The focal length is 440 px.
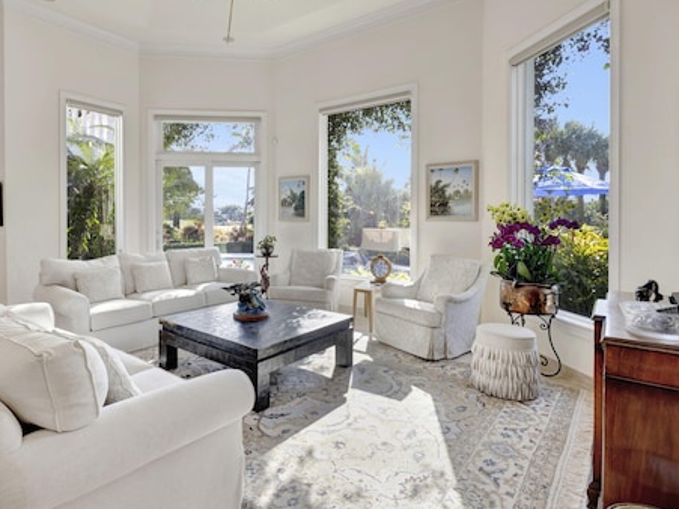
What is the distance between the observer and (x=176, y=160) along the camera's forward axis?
6.12 m

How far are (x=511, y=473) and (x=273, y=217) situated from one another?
15.5 ft

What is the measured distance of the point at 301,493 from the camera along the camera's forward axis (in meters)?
2.16

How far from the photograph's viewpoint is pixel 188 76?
595 cm

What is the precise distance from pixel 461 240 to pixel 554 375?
1.67 m

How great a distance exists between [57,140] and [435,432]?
4.98 m

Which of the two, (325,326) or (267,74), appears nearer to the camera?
(325,326)

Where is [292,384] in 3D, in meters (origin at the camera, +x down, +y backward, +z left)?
(1.00, -3.42, 0.37)

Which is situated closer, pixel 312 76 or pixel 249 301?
pixel 249 301

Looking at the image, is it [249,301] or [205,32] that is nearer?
[249,301]

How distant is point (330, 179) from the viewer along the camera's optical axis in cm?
617

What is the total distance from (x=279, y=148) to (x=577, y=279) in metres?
4.09

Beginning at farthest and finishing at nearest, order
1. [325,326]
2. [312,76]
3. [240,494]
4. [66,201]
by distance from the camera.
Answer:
[312,76] → [66,201] → [325,326] → [240,494]

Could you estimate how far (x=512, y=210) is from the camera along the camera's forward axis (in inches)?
148

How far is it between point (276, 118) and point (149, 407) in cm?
546

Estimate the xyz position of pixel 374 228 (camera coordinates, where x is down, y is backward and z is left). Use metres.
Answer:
(-0.36, -5.81, -0.42)

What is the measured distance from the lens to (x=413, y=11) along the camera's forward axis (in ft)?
16.9

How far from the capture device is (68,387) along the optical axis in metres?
1.31

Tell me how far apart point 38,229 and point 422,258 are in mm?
4466

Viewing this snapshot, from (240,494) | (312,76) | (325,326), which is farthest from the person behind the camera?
(312,76)

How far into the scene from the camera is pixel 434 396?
3.36m

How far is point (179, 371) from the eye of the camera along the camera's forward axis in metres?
3.57

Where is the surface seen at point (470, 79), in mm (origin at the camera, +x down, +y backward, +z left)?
(-1929, -4905, -1406)
